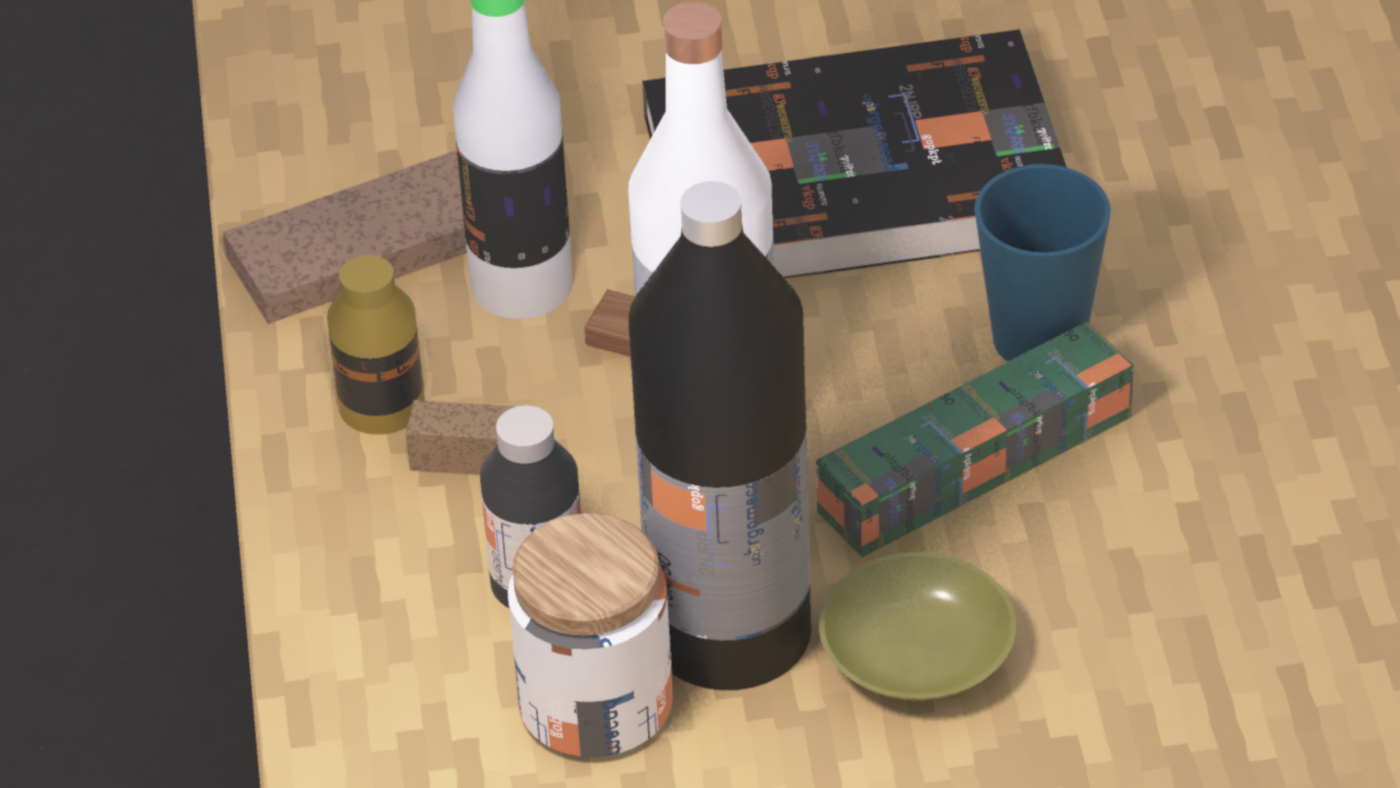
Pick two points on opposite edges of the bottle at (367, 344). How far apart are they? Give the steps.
Actual span: about 4.8 cm
Endpoints: (331, 349), (418, 339)
Span in pixels = sqrt((418 - 331)^2 + (349 - 339)^2) = 88 px
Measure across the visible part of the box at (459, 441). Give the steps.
Actual span: about 3.8 cm
Endpoints: (458, 472), (462, 403)
Span in pixels = sqrt((462 - 458)^2 + (472 - 403)^2) = 69 px
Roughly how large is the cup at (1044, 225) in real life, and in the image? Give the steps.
Actual span: about 9.7 cm
Endpoints: (1036, 164), (1060, 334)
Span in pixels = sqrt((1060 - 1036)^2 + (334 - 164)^2) = 172 px
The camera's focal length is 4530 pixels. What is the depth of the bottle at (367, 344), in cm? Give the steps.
Distance = focal length * actual span / span in pixels = 4530 * 4.8 / 88 = 247.1 cm
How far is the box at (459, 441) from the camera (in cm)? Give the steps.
Distance = focal length * actual span / span in pixels = 4530 * 3.8 / 69 = 249.5 cm
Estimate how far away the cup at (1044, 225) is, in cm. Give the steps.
Distance = focal length * actual span / span in pixels = 4530 * 9.7 / 172 = 255.5 cm
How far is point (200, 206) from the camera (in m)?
3.66
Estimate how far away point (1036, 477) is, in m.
2.50
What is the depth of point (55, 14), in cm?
384.2
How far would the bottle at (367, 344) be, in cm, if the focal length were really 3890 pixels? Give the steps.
Distance = focal length * actual span / span in pixels = 3890 * 4.8 / 88 = 212.2 cm
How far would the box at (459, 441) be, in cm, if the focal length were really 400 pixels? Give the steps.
Distance = focal length * actual span / span in pixels = 400 * 3.8 / 69 = 22.0 cm
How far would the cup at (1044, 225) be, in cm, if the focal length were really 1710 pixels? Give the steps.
Distance = focal length * actual span / span in pixels = 1710 * 9.7 / 172 = 96.4 cm
